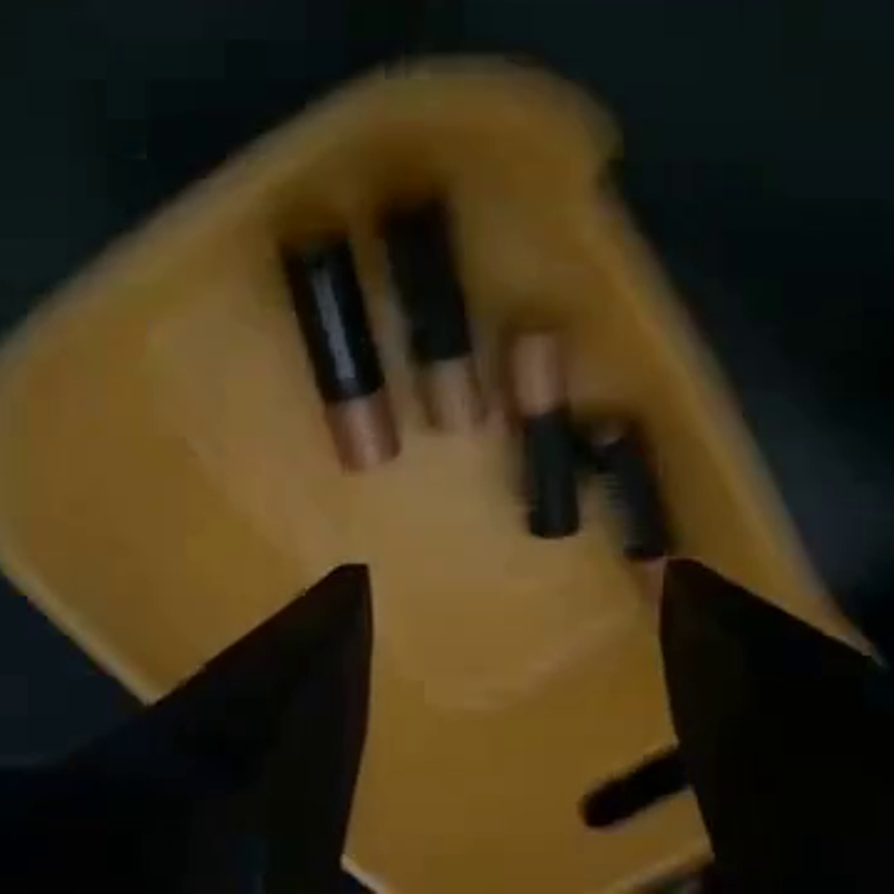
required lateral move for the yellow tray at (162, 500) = left
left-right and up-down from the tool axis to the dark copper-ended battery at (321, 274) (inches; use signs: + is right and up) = [-1.2, 1.3]
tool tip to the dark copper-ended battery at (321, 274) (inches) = 2.9
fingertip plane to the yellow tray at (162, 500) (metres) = 0.057
